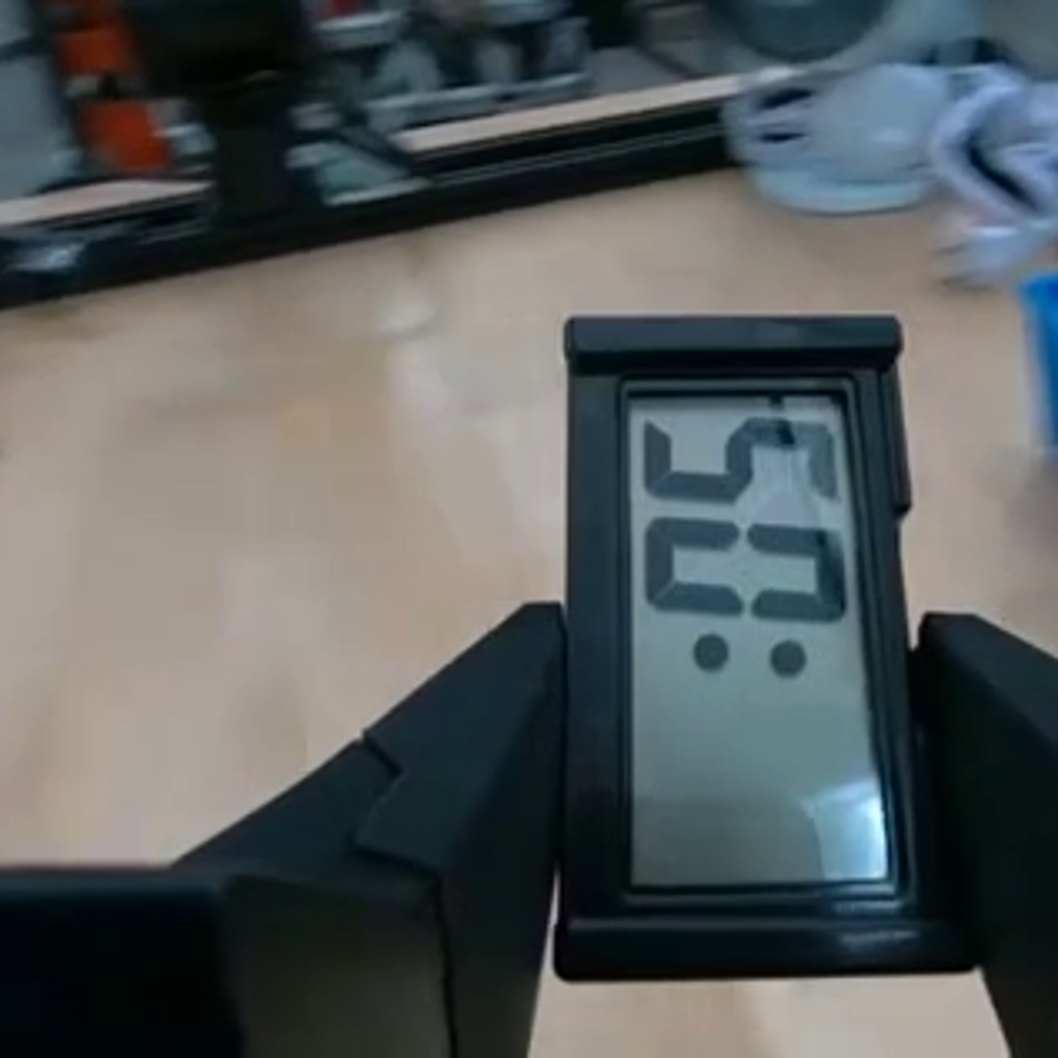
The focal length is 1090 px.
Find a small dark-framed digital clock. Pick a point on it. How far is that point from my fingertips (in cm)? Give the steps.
Where the fingertips would meet: pixel (736, 640), depth ≈ 10.9 cm
Small dark-framed digital clock: pixel (749, 872), depth ≈ 9.7 cm
Ahead = object depth − fingertip depth = 9.7 − 10.9 = -1.2 cm
Right of the fingertips ≈ 0.0 cm
Down from the fingertips ≈ 1.9 cm
Distance = √(ahead² + right² + down²) = √((-1.2)² + 0.0² + 1.9²) = 2.2 cm
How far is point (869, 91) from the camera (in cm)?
51.6
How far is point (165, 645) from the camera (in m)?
0.32
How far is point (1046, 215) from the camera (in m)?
0.49
